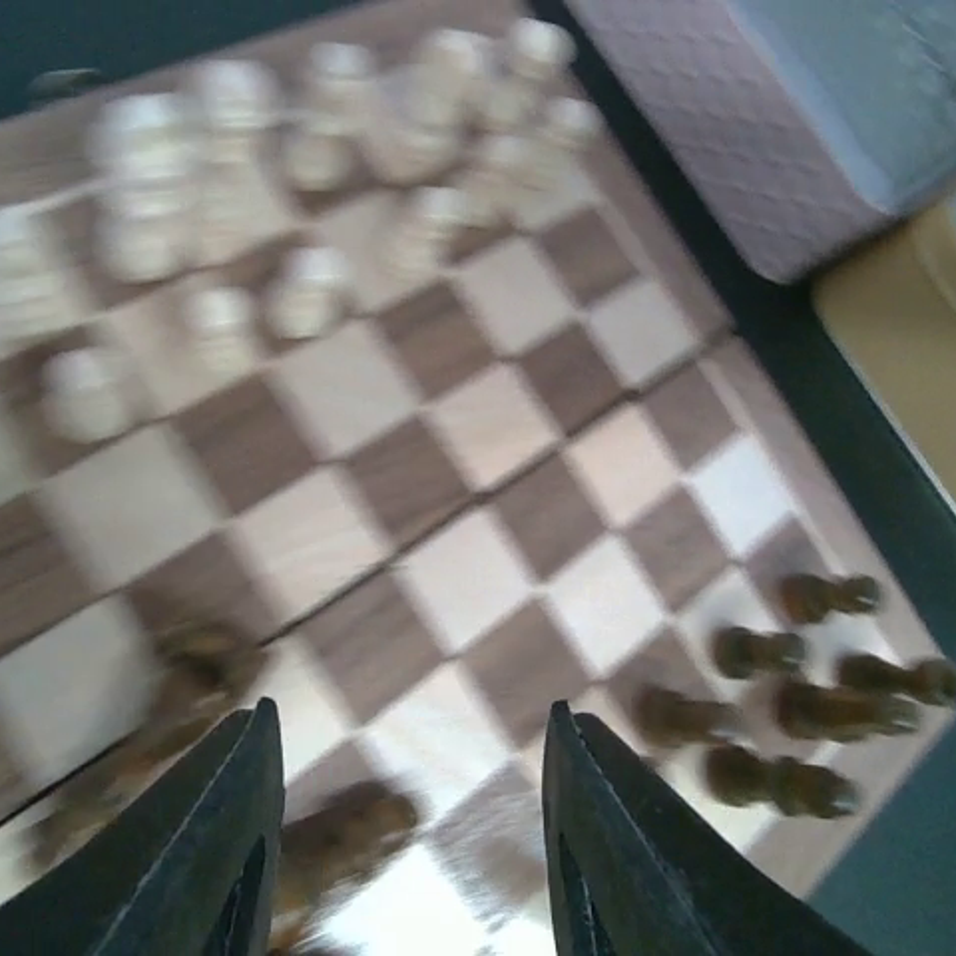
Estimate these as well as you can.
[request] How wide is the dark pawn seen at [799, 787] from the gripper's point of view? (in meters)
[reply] 0.012 metres.
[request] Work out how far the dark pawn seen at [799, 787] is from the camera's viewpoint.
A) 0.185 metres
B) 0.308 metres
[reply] A) 0.185 metres
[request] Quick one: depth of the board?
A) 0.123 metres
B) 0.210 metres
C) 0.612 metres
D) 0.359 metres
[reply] B) 0.210 metres
